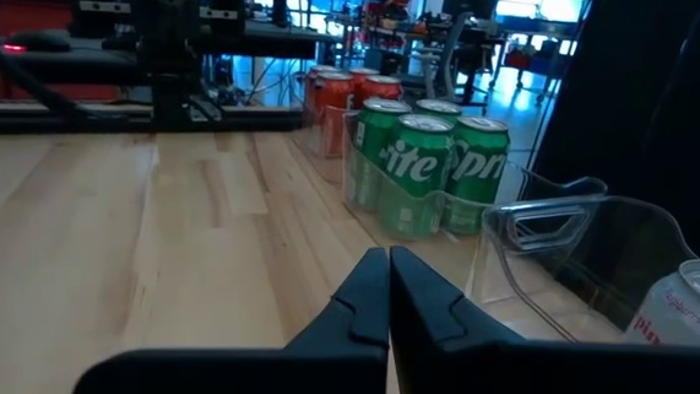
Please compute the straight-line distance between the spot at 650,173 and the spot at 307,289.
1: 371 mm
2: 2787 mm
3: 727 mm
4: 1423 mm
4
How far away does the spot at 614,292 sit from the point where this was shot?
1: 828 mm
2: 538 mm
3: 350 mm
3
closer to camera: the spot at 345,297 or the spot at 157,163?
1: the spot at 157,163
2: the spot at 345,297
2
